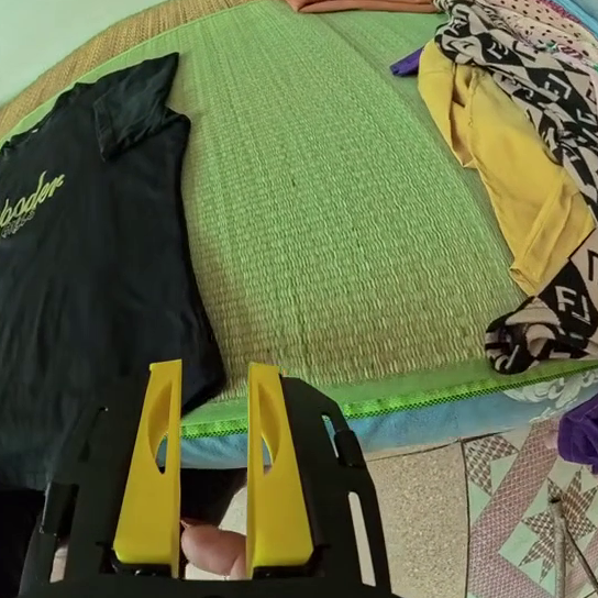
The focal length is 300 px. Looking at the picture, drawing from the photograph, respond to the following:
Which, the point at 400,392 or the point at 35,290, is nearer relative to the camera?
the point at 400,392

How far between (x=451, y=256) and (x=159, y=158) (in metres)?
0.35

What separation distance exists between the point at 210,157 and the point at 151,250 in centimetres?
14.0

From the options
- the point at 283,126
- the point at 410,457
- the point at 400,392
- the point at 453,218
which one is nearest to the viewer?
the point at 400,392

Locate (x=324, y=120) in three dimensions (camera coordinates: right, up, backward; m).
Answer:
(0.040, 0.213, -0.349)

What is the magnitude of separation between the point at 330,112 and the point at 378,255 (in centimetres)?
20.8

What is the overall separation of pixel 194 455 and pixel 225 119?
16.08 inches

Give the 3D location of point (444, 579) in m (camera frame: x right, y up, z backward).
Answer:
(0.469, -0.707, -0.577)

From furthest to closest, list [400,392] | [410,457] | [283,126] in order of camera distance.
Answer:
[410,457]
[283,126]
[400,392]

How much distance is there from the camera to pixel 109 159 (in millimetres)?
382

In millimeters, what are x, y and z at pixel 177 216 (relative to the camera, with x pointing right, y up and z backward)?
(-126, 94, -314)

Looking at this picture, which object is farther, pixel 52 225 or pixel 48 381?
pixel 52 225

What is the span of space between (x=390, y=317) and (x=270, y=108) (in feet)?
1.01

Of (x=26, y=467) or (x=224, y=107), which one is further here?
(x=224, y=107)

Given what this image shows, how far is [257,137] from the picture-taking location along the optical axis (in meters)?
0.35

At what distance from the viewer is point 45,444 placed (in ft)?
0.75

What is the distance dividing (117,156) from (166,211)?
0.17 meters

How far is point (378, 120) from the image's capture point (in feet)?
1.11

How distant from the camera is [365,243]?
0.28m

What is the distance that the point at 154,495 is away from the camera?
2.15 inches

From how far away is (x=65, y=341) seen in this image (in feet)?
0.89

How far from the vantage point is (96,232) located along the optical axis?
1.074 feet

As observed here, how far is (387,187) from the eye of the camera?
0.30 meters
